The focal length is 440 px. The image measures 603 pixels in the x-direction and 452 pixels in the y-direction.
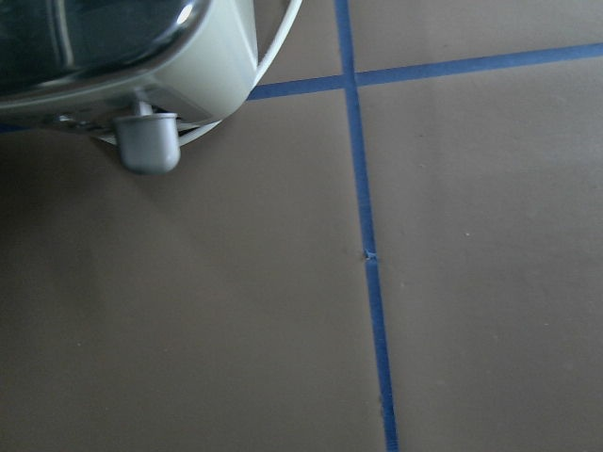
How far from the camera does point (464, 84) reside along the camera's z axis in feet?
1.073

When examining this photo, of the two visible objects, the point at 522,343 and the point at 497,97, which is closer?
the point at 497,97

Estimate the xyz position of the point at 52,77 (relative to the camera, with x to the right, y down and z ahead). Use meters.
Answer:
(-0.085, -0.052, 0.149)

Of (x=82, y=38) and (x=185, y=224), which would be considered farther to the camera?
(x=185, y=224)

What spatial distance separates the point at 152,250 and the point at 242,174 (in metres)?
0.092

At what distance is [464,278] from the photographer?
0.346 meters

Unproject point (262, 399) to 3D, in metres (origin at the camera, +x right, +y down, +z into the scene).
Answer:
(-0.032, 0.139, 0.356)

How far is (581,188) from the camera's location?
1.110 ft

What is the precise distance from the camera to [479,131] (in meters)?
0.332

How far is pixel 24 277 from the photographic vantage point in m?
0.339

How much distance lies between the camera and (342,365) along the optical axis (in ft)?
1.159

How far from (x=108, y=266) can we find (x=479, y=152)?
0.298 m

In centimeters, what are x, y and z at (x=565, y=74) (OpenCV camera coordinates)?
(19.8, -11.5, 32.7)

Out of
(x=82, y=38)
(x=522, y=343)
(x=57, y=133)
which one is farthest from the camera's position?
(x=522, y=343)

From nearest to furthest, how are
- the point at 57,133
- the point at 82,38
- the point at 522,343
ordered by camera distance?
1. the point at 82,38
2. the point at 57,133
3. the point at 522,343

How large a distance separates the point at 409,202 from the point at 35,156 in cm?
28.5

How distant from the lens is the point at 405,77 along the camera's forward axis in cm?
32.6

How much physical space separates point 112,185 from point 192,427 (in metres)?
0.203

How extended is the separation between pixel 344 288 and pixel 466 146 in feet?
0.471

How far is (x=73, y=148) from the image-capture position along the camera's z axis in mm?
328

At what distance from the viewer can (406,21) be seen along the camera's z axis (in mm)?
321

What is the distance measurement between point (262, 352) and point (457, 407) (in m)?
0.166

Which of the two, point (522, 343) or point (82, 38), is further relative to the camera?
point (522, 343)
